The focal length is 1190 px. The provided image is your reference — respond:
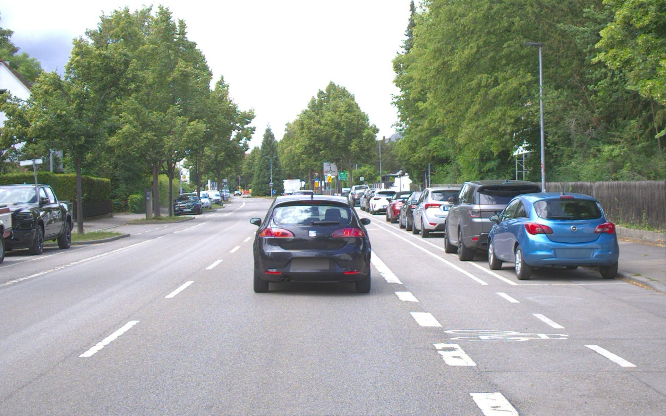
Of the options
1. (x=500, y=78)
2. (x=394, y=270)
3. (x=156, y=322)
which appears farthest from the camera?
(x=500, y=78)

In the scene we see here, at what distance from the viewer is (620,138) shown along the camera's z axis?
38.2 meters

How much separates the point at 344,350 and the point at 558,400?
3.04m

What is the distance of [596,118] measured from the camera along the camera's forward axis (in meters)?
38.9

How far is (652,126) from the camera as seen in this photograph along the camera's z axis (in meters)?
37.4

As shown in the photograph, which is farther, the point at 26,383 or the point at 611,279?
the point at 611,279

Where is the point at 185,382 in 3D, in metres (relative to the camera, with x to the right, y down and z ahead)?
(-1.15, 1.41, 9.41)

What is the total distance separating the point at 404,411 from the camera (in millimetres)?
8250

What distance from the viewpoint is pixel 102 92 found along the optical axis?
4123 cm

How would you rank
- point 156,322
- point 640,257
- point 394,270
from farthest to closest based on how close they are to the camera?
point 640,257, point 394,270, point 156,322

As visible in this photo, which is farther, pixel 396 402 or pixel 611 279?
pixel 611 279

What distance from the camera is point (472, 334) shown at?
1282cm

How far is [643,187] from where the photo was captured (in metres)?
29.6

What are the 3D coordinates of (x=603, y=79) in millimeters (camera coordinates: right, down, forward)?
(9161, -4144, 39969)

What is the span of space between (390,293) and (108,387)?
8.71 m

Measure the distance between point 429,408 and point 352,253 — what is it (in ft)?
26.5

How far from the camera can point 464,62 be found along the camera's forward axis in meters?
42.7

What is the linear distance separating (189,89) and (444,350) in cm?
5072

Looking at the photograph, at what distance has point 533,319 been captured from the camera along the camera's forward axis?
47.1 ft

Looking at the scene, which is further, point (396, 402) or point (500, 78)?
point (500, 78)

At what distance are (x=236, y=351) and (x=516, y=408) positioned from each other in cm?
355

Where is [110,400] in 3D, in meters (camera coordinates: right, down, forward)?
(-1.61, 1.43, 8.65)

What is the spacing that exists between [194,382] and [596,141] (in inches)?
1185
